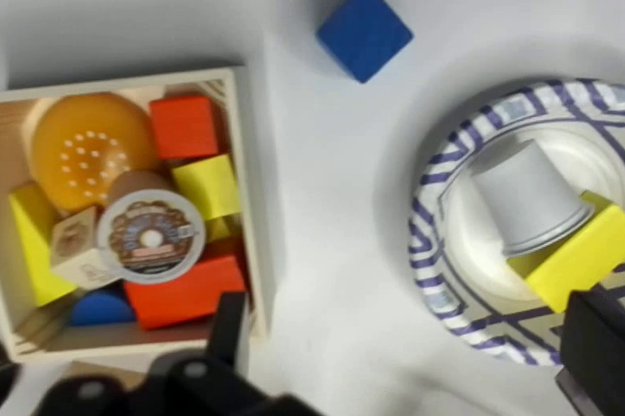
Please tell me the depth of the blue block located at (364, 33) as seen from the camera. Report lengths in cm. Approx. 24.7 centimeters.
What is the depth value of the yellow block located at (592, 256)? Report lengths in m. Approx. 0.302 meters.
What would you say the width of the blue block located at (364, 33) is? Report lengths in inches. Approx. 1.2 inches.
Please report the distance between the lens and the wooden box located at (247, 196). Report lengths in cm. Approx. 26.8 centimeters.
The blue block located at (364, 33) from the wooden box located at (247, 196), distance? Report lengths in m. Approx. 0.087 meters.
